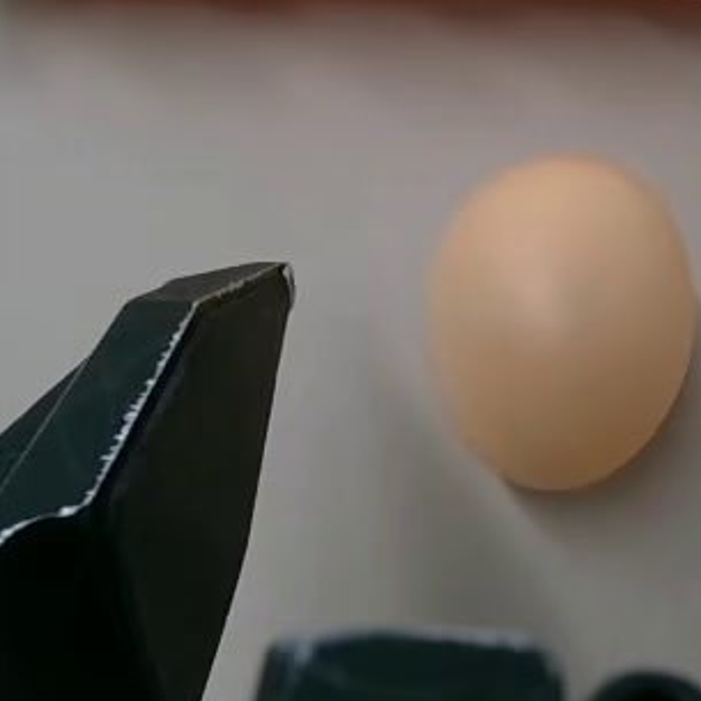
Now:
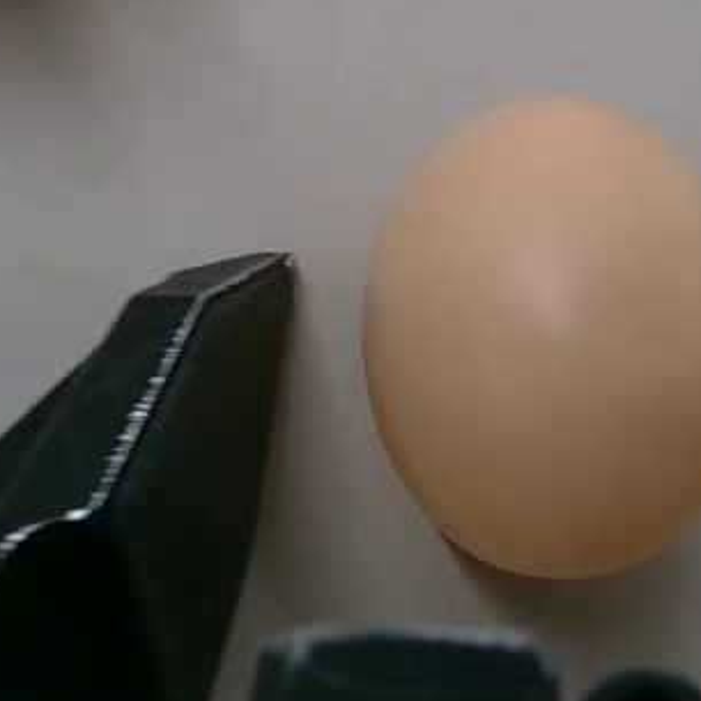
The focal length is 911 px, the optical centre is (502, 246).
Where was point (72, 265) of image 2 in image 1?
out of view
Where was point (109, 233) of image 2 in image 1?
out of view
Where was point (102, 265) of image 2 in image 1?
out of view
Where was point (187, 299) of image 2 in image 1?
on the gripper
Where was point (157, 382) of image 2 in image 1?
on the gripper
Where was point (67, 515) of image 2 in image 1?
on the gripper
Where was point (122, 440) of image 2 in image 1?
on the gripper
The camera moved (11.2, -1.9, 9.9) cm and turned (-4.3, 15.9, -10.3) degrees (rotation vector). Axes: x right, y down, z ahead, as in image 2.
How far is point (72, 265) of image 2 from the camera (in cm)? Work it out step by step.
In image 1: out of view, so can't triangulate
Depth by eye ≈ 10.0 cm
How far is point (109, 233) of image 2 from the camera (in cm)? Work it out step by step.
In image 1: out of view, so can't triangulate
Depth by eye ≈ 10.3 cm
